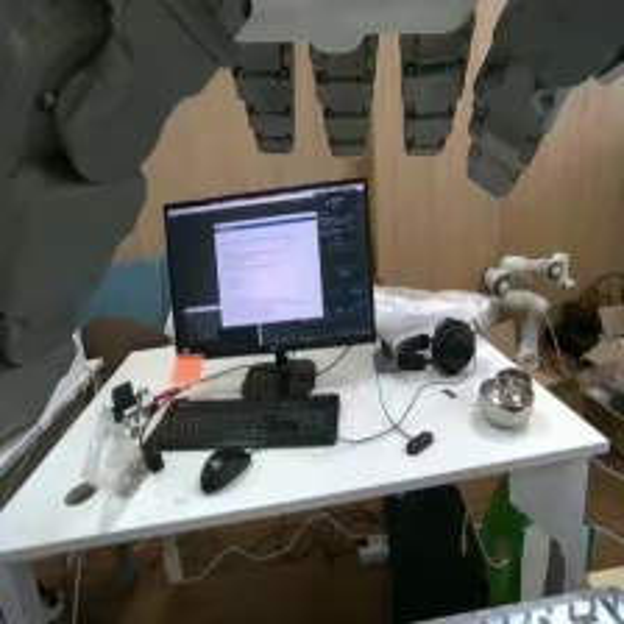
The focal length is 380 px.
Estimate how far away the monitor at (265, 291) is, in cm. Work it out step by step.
Real size: about 52.8 cm
Edge pixels: (173, 298), (371, 283)
Size in pixels = sqrt((371 - 173)^2 + (298 - 283)^2) = 199 px
Depth = focal length * real size / size in pixels = 380 * 52.8 / 199 = 100.8 cm
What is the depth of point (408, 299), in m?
1.11
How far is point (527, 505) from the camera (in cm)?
79.1
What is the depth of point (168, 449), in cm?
85.3
